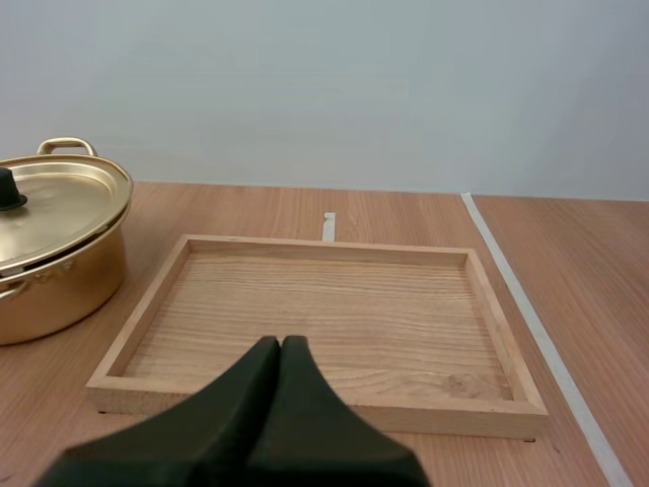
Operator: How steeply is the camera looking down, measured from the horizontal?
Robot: 35 degrees
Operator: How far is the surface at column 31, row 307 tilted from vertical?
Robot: 12 degrees
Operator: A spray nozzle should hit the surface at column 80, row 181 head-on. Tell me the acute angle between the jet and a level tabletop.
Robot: 85 degrees
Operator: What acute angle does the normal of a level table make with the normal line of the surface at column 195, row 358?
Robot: 0 degrees
